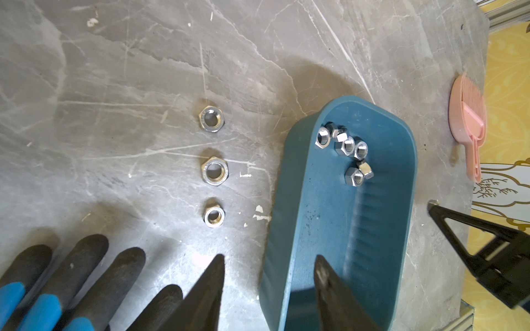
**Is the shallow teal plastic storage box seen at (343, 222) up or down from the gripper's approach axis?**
down

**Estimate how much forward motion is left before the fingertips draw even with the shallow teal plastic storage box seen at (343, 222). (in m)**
0.133 m

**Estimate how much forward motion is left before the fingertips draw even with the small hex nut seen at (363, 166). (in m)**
0.157 m

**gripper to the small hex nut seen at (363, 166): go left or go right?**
right

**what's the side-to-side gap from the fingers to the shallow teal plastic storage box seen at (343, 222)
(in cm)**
10.8 cm to the right

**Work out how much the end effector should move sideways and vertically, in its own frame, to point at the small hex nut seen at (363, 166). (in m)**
0.131 m to the right and 0.031 m down

